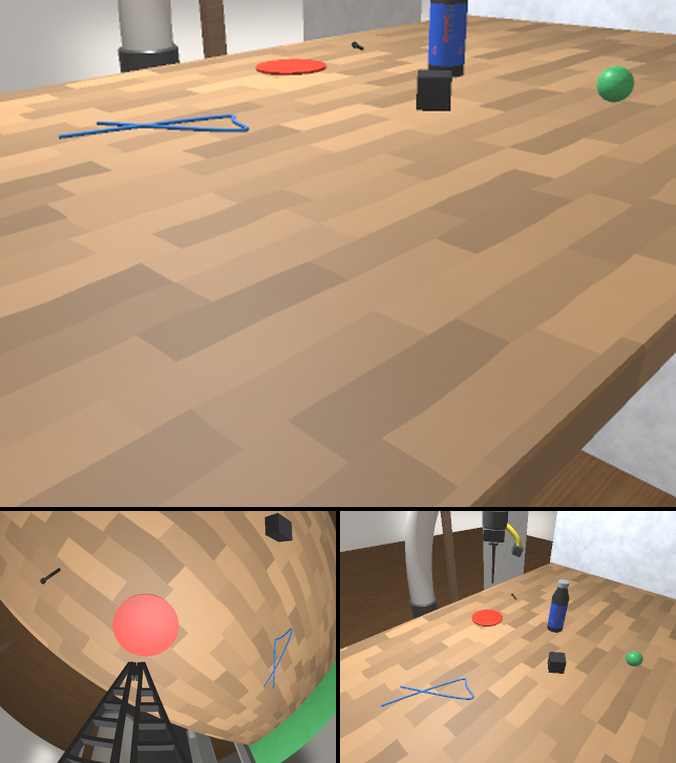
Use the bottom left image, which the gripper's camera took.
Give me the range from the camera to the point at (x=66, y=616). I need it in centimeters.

19.7 centimeters

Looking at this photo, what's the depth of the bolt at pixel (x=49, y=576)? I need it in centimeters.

15.9 centimeters

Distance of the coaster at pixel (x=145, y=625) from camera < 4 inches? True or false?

false

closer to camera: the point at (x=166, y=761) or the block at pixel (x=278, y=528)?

the block at pixel (x=278, y=528)

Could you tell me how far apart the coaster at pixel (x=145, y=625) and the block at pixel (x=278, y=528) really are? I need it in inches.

10.7 inches

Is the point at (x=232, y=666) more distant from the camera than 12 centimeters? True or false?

true

